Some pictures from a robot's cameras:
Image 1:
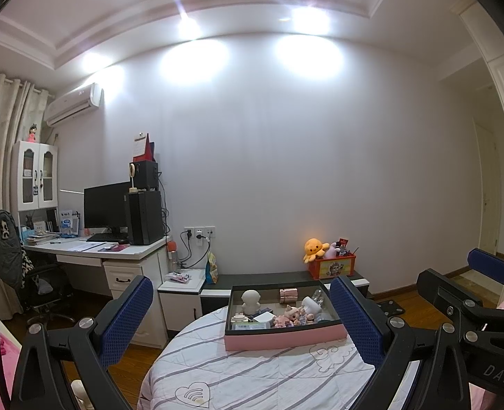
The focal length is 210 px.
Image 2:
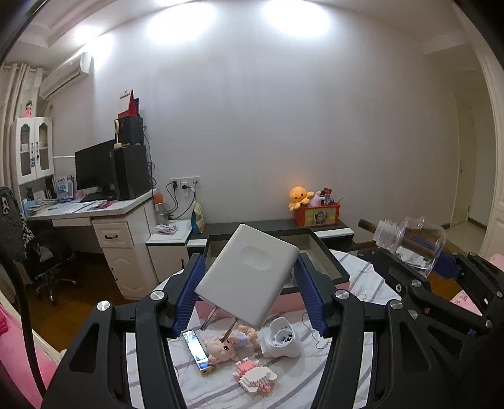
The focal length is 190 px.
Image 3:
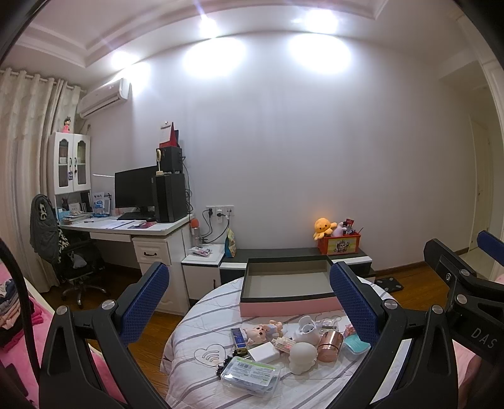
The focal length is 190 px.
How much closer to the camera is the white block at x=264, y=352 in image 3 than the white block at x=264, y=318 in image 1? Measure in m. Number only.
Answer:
0.2
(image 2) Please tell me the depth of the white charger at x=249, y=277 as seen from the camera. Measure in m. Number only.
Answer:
0.1
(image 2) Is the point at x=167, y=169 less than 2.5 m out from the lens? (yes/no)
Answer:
Yes.
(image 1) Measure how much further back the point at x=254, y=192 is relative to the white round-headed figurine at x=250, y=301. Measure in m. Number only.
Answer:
1.0
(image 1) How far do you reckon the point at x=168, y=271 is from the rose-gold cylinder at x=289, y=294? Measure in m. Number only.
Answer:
1.2
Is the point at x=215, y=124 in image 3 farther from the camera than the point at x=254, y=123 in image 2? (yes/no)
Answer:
Yes.
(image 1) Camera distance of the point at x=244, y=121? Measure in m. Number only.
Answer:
1.5
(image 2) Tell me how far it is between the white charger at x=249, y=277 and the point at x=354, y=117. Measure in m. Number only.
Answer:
1.7
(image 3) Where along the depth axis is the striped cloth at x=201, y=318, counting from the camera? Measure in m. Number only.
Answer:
0.4
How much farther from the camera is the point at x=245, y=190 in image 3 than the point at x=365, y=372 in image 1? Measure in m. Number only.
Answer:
1.3
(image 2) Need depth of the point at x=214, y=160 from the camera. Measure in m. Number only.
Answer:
1.4
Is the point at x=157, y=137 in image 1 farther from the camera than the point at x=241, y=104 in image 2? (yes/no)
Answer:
Yes.
